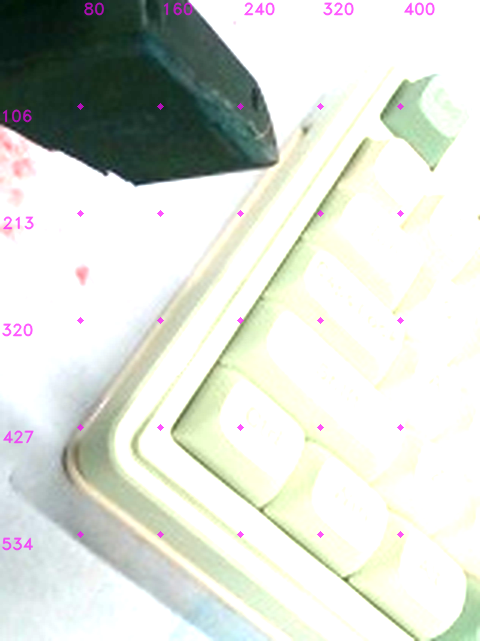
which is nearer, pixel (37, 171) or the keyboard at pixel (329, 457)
keyboard at pixel (329, 457)

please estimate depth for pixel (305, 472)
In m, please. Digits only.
0.124

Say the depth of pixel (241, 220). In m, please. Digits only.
0.163

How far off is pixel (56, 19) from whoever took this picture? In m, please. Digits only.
0.074

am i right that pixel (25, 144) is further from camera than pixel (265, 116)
yep

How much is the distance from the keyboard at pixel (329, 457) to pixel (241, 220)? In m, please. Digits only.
0.064

